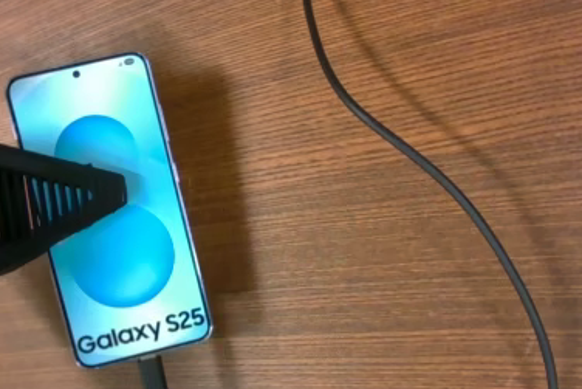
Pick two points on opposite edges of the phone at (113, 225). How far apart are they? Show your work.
Actual size ≈ 14.2 cm
Opposite edges: (74, 65), (146, 354)
Size in pixels = sqrt((146 - 74)^2 + (354 - 65)^2) = 298 px
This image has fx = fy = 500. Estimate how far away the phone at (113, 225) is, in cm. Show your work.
Distance from the camera = focal length * actual size / size in pixels = 500 * 14.2 / 298 = 23.8 cm
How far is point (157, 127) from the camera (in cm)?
24.0
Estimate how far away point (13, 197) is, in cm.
21.0
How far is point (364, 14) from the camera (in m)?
0.246
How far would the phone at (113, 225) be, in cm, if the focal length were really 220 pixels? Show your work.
Distance from the camera = focal length * actual size / size in pixels = 220 * 14.2 / 298 = 10.5 cm
